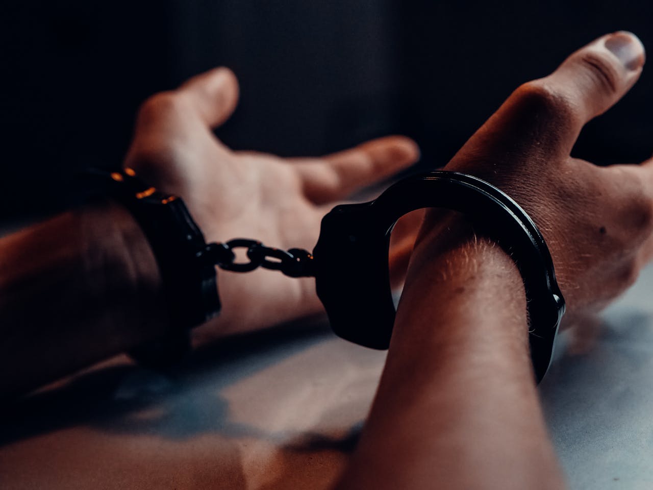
### does the handcuff chain sit closer to the lens than the point at [165, 172] does
yes

### How far does the point at [583, 244] sit from the point at [165, 172]? [centimetres]
Best guess: 21.4 centimetres.

### What distance is the point at [493, 346] from the camera at? [centimetres]
Close to 27.8 centimetres.

### camera to the point at [73, 396] distance pls
[centimetres]
Somewhere near 40.1 centimetres.

### Say the depth of the point at [583, 244]. [centimetres]
About 35.3 centimetres.

### The handcuff chain at [260, 258] from the point at [493, 346], distance? [centimetres]
The distance is about 11.5 centimetres.

